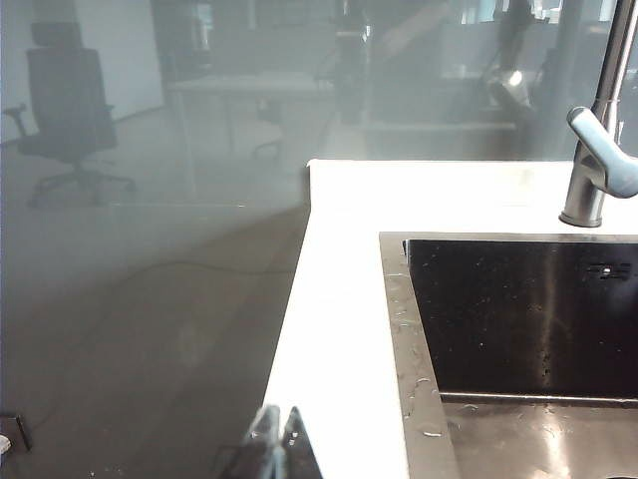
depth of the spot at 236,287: 65.5 cm
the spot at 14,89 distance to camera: 55.4 cm
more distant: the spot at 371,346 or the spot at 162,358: The spot at 162,358
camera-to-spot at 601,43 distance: 55.2 cm
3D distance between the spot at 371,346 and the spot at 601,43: 50.0 cm
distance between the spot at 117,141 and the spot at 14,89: 13.2 cm
